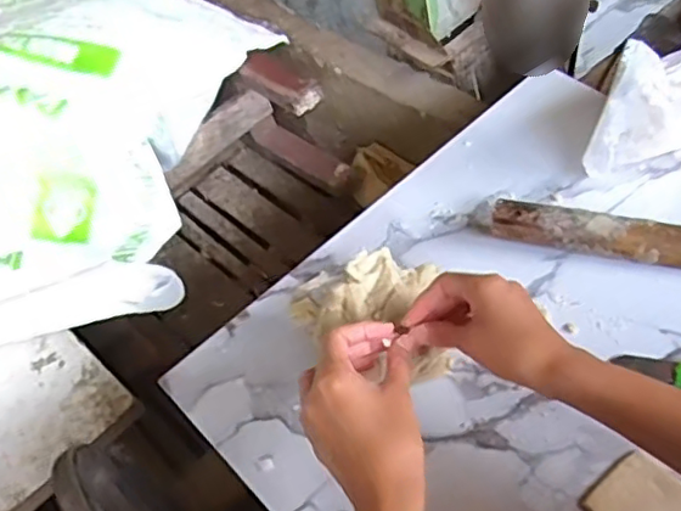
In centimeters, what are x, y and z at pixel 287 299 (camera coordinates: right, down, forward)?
(-4.0, 4.0, 62.0)

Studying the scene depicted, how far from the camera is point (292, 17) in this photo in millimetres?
1221

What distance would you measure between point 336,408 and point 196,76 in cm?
74.6

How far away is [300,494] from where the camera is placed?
1.680 feet

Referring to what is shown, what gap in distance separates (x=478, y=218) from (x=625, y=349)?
0.18 metres

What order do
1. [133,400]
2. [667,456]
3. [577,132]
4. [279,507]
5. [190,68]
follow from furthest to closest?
[190,68] → [133,400] → [577,132] → [279,507] → [667,456]

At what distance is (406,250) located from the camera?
622 millimetres

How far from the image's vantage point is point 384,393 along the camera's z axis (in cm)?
41.8

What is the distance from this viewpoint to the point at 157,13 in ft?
3.48

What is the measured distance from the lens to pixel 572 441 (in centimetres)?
47.3

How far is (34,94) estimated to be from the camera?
938 mm

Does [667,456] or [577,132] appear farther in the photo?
[577,132]

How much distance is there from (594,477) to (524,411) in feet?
0.23

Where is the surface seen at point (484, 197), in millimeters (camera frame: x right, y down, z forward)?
(138, -54, 625)

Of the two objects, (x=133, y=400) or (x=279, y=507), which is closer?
(x=279, y=507)

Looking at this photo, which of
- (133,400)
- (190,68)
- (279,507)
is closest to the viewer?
(279,507)

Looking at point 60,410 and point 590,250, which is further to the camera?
point 60,410

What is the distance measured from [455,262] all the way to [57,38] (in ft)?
2.12

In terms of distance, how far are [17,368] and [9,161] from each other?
0.821 ft

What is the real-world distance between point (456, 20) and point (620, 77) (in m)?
0.56

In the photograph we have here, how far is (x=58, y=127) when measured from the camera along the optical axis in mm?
932

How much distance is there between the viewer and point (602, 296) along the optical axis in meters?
0.53

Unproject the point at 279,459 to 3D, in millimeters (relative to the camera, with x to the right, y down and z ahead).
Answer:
(-41, 156, 534)
